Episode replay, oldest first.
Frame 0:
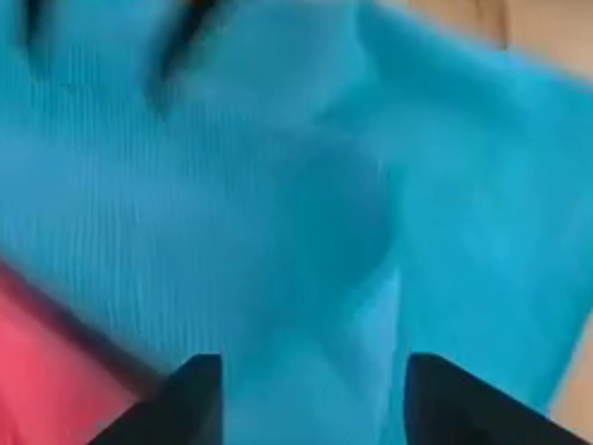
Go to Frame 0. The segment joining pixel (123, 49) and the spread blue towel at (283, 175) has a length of 0.078 m.
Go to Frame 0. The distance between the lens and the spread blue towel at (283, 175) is 0.248 m.
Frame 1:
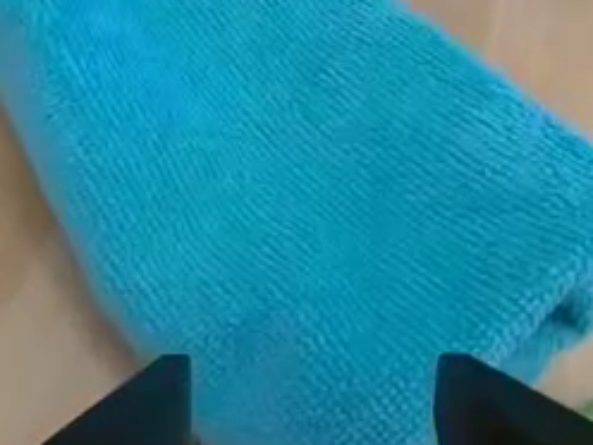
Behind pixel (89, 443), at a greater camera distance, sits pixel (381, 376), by 0.079 m.
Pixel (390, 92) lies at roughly 0.185 m from the camera.
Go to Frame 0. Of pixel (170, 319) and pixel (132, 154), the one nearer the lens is pixel (170, 319).
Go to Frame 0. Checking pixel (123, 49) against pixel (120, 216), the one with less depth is pixel (120, 216).
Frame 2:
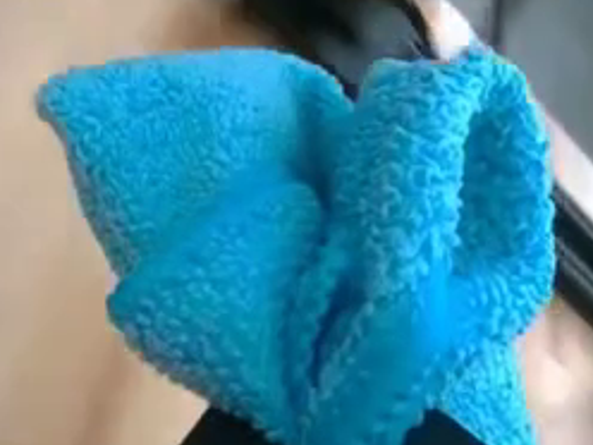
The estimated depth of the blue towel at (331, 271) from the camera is 0.088 m.
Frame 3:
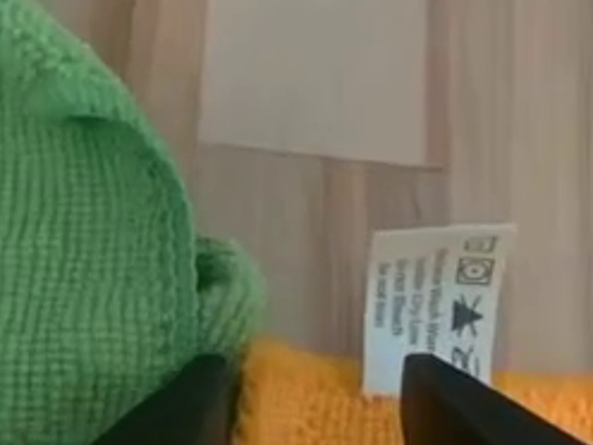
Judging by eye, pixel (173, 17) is 0.143 m from the camera.
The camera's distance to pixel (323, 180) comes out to 0.138 m.
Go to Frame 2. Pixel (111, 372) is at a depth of 0.264 m.
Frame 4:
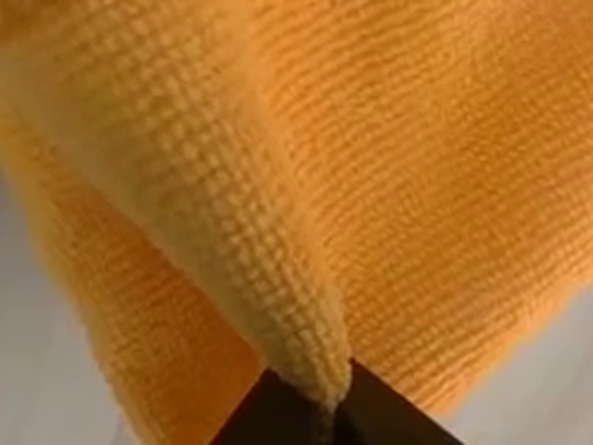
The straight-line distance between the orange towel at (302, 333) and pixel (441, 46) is 0.049 m.
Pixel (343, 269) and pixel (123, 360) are 0.034 m apart.
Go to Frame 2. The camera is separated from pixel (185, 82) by 0.105 m.
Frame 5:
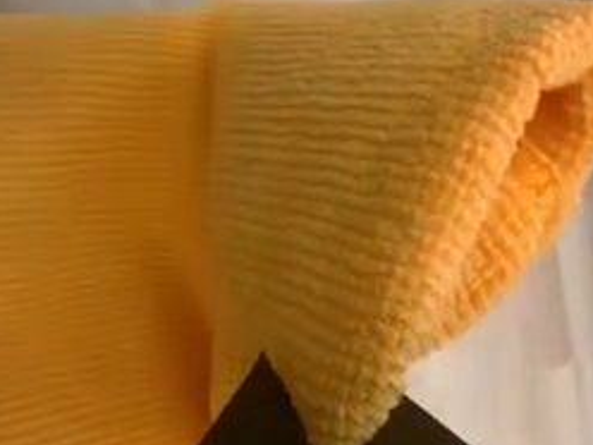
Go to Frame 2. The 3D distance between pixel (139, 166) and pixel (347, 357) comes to 0.037 m.
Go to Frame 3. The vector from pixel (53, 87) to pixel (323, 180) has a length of 0.049 m.
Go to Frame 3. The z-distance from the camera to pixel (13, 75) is 0.117 m.
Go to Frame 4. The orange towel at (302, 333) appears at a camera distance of 0.093 m.
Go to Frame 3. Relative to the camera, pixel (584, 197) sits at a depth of 0.147 m.
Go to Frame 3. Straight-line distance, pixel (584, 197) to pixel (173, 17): 0.083 m.
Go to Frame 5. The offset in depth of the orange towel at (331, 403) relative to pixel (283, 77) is -0.022 m.
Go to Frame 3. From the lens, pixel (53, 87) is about 0.115 m away.
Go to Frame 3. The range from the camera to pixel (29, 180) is 0.114 m.
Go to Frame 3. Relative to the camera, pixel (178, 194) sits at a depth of 0.116 m.
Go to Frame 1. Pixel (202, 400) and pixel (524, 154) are 0.086 m apart.
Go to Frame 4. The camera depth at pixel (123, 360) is 0.104 m.
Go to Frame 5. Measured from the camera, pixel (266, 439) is 0.077 m away.
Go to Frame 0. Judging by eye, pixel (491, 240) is 0.270 m from the camera.
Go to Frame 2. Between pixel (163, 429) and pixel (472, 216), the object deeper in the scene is pixel (163, 429).
